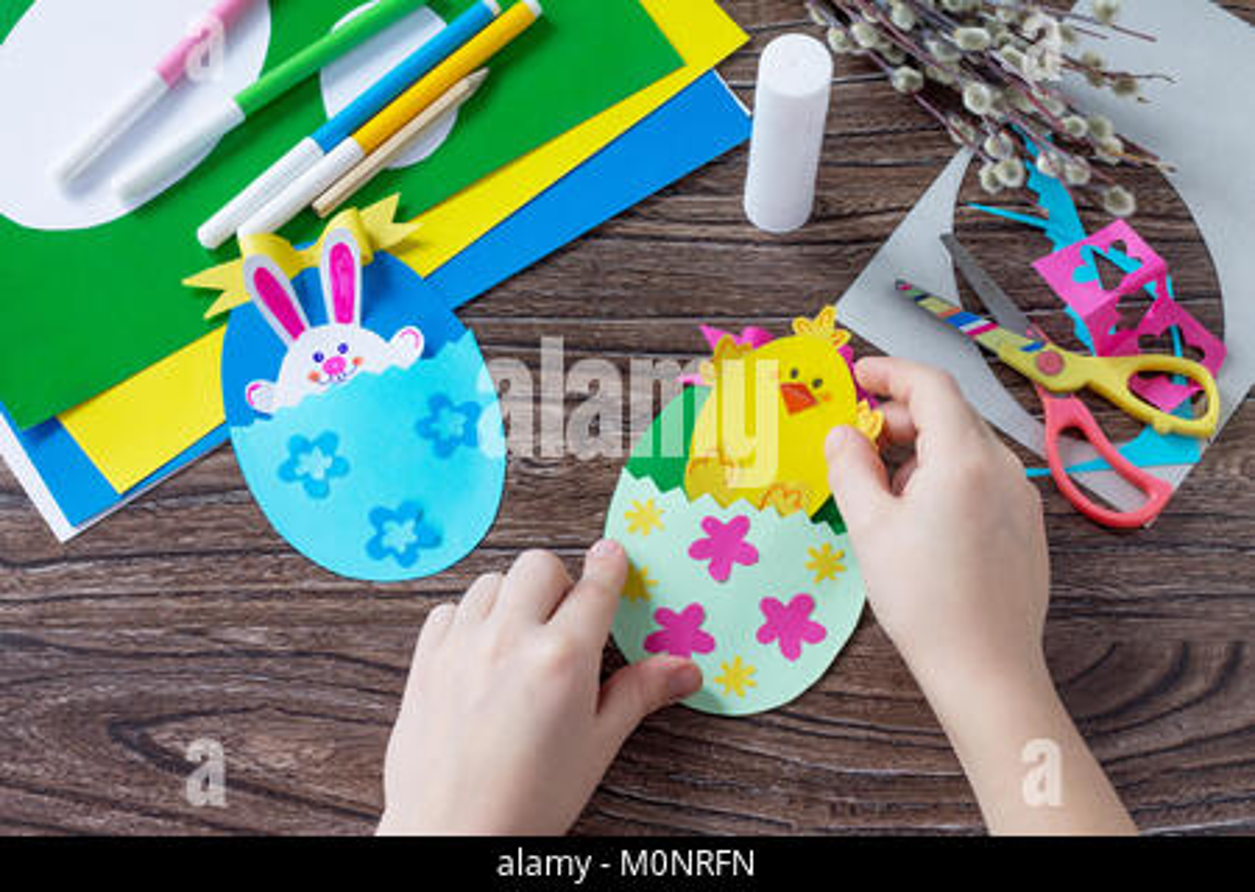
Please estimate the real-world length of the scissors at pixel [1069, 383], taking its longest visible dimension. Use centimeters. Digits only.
13.0
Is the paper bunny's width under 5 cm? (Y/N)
N
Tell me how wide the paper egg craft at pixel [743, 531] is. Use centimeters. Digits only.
9.1
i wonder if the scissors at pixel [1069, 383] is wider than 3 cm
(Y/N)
Y
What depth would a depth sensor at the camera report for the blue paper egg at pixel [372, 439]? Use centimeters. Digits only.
64.6
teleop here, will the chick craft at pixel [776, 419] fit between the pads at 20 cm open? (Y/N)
Y
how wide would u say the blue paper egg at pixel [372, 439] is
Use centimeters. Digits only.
10.2
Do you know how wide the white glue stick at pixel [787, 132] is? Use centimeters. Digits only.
2.5
